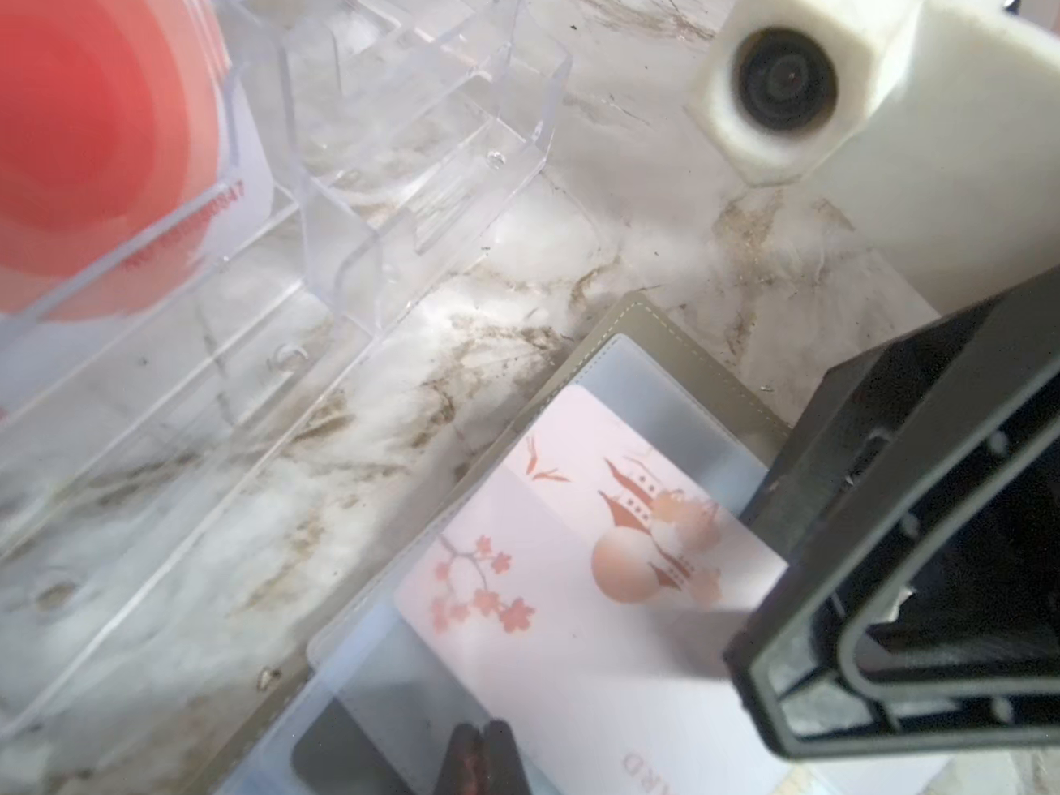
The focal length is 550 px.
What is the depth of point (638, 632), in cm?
9.9
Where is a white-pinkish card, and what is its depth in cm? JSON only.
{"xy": [579, 594], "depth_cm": 10.1}
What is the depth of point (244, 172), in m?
0.099
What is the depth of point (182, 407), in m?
0.112
